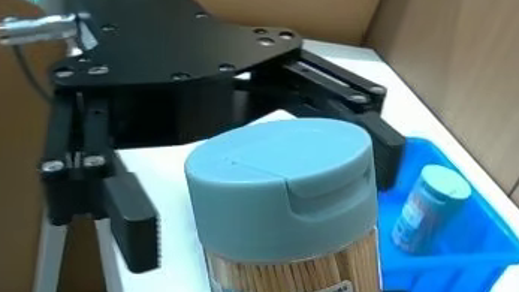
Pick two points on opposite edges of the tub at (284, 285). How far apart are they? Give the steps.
Real size: about 4.0 cm
Edge pixels: (209, 285), (379, 274)
Size in pixels = sqrt((379 - 209)^2 + (285 - 274)^2) = 170 px
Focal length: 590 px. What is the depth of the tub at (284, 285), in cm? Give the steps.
Depth = focal length * real size / size in pixels = 590 * 4.0 / 170 = 13.9 cm
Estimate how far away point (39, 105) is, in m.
0.81
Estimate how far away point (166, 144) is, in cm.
19.5
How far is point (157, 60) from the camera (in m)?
0.19
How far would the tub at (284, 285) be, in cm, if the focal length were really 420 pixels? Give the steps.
Depth = focal length * real size / size in pixels = 420 * 4.0 / 170 = 9.9 cm
